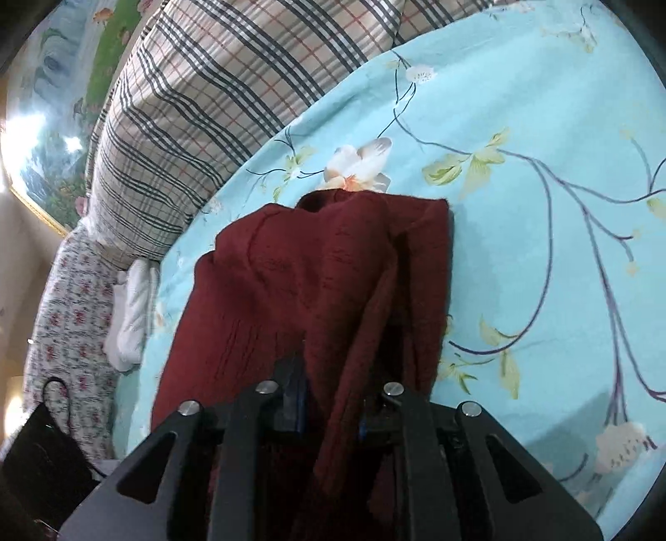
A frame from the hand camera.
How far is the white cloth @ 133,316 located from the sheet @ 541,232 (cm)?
Best guess: 82.9 centimeters.
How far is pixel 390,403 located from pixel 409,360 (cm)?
Best guess: 3.3 centimeters.
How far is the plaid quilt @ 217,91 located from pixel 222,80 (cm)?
Best guess: 2.1 centimeters.
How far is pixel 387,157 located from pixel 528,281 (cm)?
Best guess: 15.2 centimeters.
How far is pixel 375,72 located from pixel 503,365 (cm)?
Best guess: 30.9 centimeters.
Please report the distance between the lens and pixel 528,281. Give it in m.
I'd estimate 0.088 meters.
